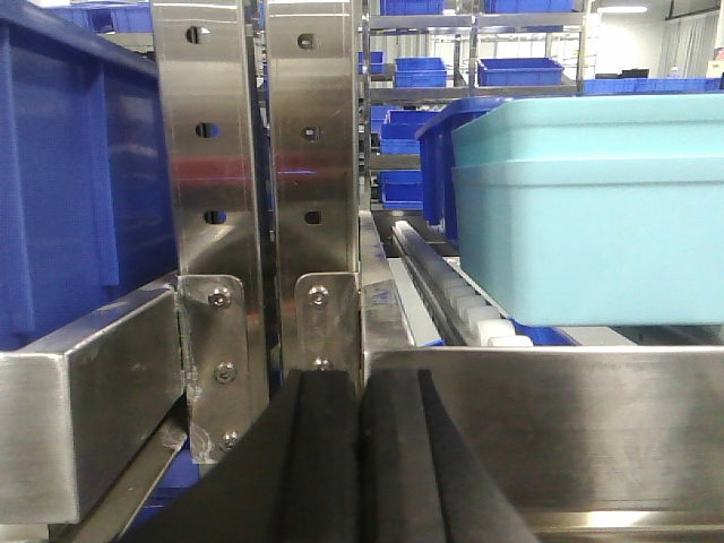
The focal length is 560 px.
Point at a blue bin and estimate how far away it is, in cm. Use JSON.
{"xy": [594, 204], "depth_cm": 32.6}
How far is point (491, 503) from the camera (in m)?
0.07
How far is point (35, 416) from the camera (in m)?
0.23
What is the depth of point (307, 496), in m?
0.07
